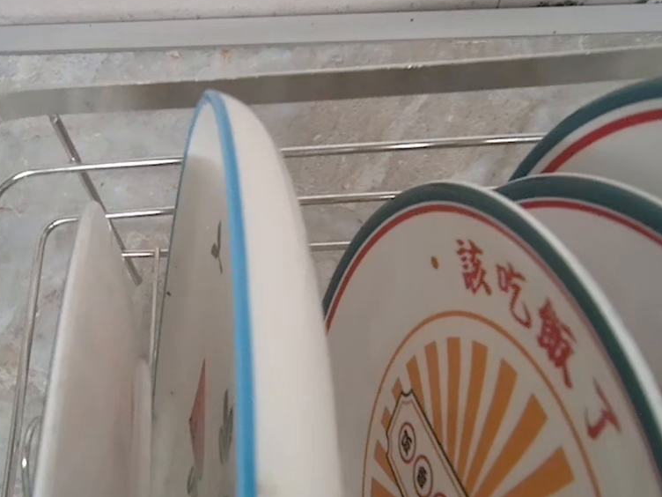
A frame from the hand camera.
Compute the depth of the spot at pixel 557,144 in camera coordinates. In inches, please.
The range from the camera to the spot at pixel 557,144 is 6.6 inches.
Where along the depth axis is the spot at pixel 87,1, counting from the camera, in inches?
Along the camera's viewing axis, the spot at pixel 87,1 is 14.3 inches out.
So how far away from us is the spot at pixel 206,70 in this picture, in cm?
The z-distance from the camera to the spot at pixel 206,70 is 33.4 centimeters.
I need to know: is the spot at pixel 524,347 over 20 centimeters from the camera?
no
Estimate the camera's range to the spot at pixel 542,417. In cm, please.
In this image, the depth of the spot at pixel 542,417 is roughly 12.3 centimeters.
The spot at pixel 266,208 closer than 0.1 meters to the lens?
yes
